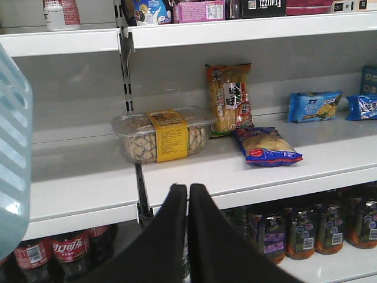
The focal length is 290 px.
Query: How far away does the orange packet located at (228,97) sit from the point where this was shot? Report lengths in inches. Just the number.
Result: 31.6
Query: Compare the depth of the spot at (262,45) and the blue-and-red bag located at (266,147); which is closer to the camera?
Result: blue-and-red bag located at (266,147)
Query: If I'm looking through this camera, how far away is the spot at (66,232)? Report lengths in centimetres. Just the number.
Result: 51.4
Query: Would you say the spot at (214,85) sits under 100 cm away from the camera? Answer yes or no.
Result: yes
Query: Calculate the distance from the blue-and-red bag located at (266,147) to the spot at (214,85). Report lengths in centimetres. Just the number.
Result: 25.5
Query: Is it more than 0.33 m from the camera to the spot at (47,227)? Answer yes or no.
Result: yes
